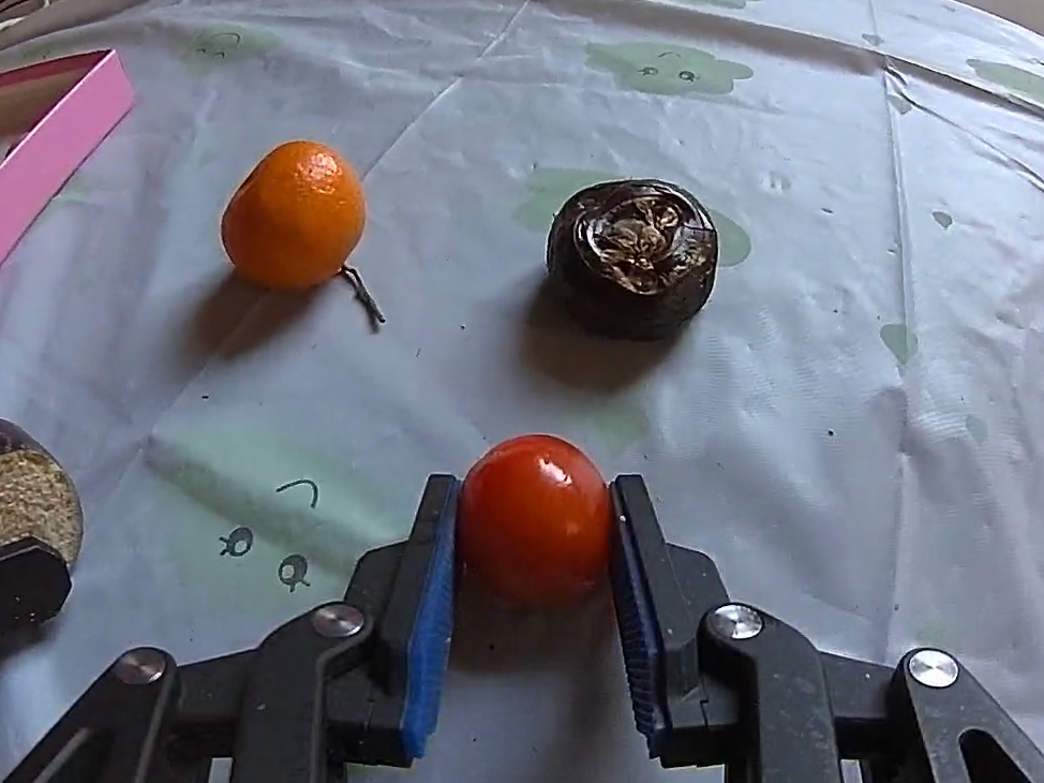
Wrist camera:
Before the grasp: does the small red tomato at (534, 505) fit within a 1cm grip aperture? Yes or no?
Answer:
No
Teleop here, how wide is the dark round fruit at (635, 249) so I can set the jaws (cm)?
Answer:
~4.0cm
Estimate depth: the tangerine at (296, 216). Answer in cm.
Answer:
~15.4cm
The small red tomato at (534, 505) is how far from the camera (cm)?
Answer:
~10.3cm
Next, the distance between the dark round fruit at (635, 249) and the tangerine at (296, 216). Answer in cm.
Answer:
~8.2cm
